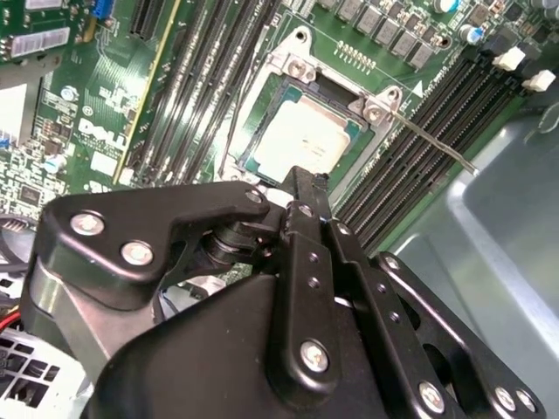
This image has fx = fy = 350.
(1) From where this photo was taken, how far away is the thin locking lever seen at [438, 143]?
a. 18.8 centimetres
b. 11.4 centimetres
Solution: a
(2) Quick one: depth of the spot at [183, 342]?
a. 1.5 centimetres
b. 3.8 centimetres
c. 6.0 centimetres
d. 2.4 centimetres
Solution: c
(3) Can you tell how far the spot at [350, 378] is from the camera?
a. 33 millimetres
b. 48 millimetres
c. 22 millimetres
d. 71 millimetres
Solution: d
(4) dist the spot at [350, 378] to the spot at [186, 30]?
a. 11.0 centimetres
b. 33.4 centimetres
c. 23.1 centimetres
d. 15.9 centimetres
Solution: d
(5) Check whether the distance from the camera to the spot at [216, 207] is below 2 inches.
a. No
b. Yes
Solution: a
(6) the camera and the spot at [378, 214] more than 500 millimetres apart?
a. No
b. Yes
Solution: a
